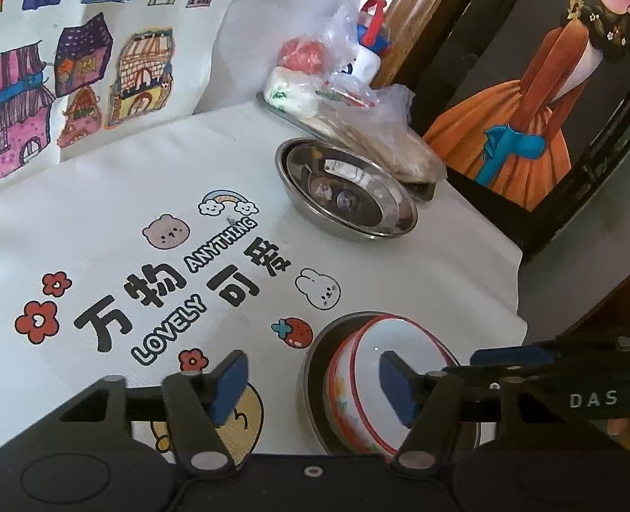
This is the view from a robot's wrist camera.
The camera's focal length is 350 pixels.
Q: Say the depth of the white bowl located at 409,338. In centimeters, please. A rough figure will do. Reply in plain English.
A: The depth of the white bowl located at 409,338 is 21 cm.
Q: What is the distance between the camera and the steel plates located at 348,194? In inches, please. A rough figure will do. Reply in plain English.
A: From where the picture was taken, the steel plates located at 348,194 is about 16 in away.
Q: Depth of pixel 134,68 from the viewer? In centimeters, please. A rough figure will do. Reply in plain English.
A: Pixel 134,68 lies at roughly 27 cm from the camera.
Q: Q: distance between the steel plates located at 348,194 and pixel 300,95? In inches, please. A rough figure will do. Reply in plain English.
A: In the real scene, the steel plates located at 348,194 and pixel 300,95 are separated by 7 in, point to point.
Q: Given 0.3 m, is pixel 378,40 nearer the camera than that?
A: no
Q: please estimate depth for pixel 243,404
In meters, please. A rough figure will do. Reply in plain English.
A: The range from the camera to pixel 243,404 is 0.20 m.
